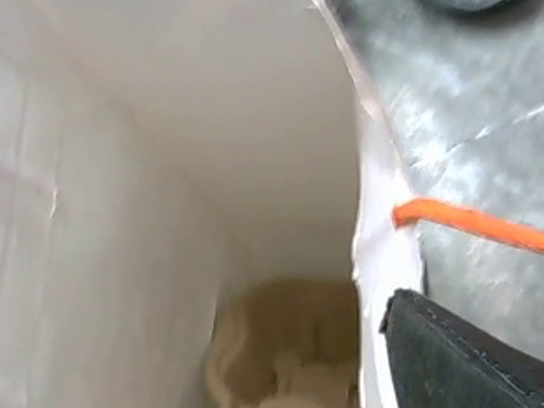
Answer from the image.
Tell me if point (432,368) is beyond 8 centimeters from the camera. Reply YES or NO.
YES

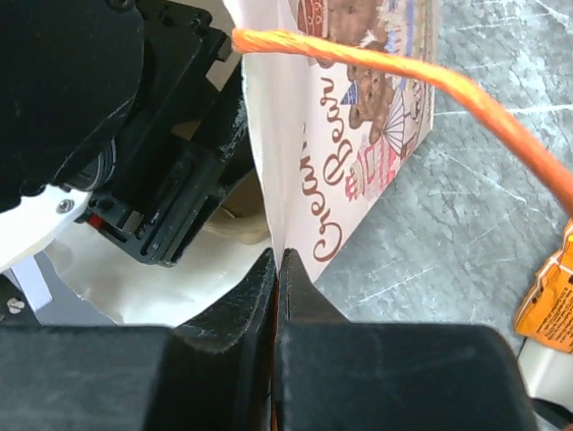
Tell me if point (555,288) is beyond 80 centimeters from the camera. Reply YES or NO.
NO

